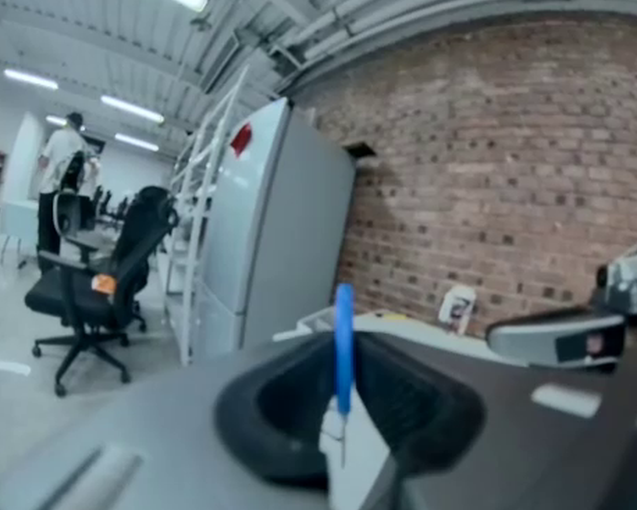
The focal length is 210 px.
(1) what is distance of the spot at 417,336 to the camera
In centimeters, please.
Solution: 67.9 cm
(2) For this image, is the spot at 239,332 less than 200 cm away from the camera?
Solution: yep
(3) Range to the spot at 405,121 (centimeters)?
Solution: 93.3 cm
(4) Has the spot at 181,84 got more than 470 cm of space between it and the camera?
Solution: nope
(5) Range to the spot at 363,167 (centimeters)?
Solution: 111.4 cm
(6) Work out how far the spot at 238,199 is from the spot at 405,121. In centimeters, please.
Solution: 94.4 cm
